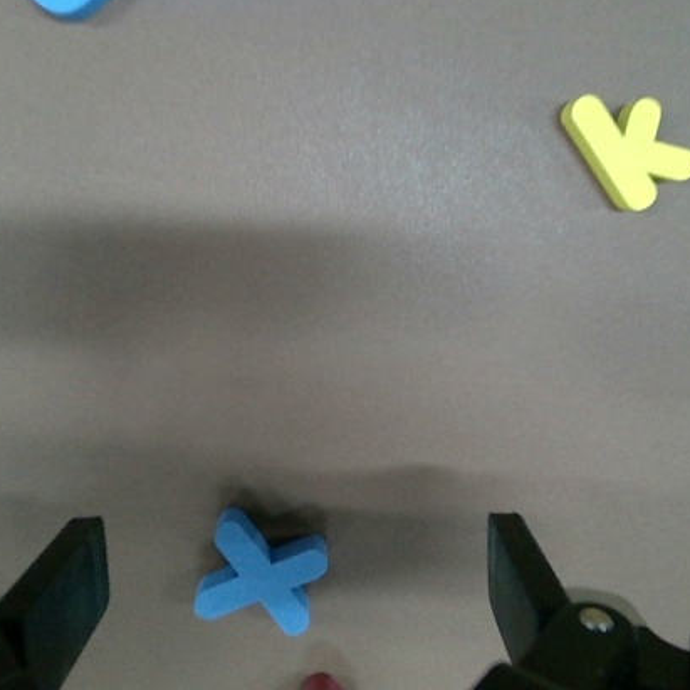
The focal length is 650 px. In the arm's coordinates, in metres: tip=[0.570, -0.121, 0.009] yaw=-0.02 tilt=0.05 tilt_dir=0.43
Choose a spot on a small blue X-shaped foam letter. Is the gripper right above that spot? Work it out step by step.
Small blue X-shaped foam letter: pixel (264, 576)
Where the gripper would land: (298, 505)
Gap right in the image ≈ -0.009 m
Gap up in the image ≈ -0.016 m
Image right, in the arm's axes = (cos(yaw), sin(yaw)) = (cos(-0.02), sin(-0.02)) = (1.000, -0.020)
Image up, in the arm's axes = (-sin(yaw), cos(yaw)) = (0.020, 1.000)
Move = gap right × image right + gap up × image up = -0.009 × (1.000, -0.020) + (-0.016) × (0.020, 1.000) = (-0.009, -0.016) m
Target = tip + move = (0.570, -0.121) + (-0.009, -0.016) = (0.561, -0.137) m
Distance to move = √((-0.009)² + (-0.016)²) = 0.018 m
Lined up (within 0.02 m)? 0.018 < 0.02, so yes
